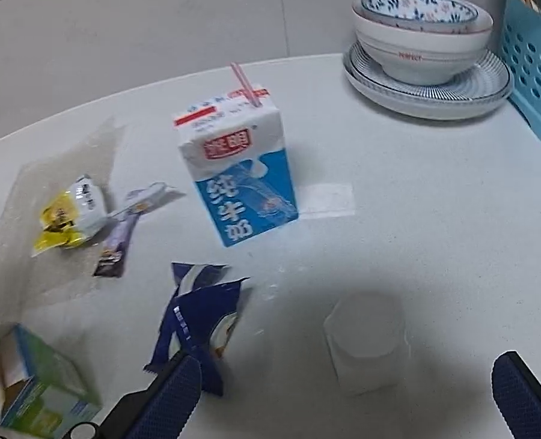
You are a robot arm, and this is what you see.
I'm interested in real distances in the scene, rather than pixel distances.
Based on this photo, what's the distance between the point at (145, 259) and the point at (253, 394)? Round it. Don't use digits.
fifteen centimetres
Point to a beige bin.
no beige bin in this image
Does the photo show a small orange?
no
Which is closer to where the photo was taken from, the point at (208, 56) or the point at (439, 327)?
the point at (439, 327)
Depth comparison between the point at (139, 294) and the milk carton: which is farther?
the point at (139, 294)
